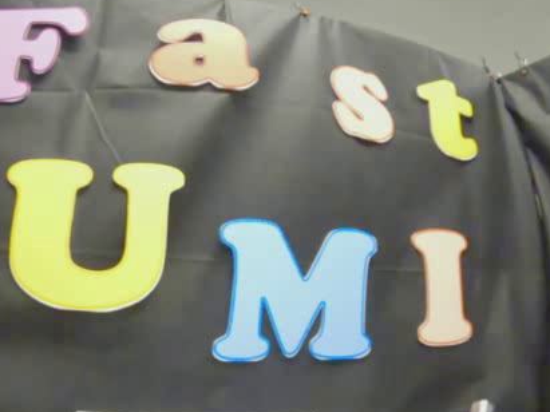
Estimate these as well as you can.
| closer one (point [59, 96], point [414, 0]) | point [59, 96] |
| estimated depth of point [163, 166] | 0.850 meters |
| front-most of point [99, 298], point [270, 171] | point [99, 298] |
